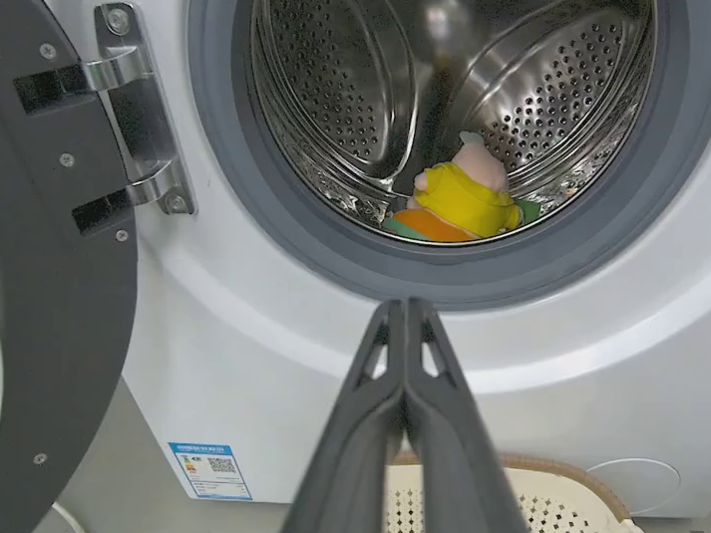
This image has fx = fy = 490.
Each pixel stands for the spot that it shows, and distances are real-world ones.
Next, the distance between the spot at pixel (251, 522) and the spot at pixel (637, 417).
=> Approximately 46.3 cm
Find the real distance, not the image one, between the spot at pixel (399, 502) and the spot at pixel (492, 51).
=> Approximately 50.4 cm
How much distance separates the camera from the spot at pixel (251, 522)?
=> Approximately 59.5 cm
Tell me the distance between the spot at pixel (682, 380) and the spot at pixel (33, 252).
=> Approximately 48.0 cm
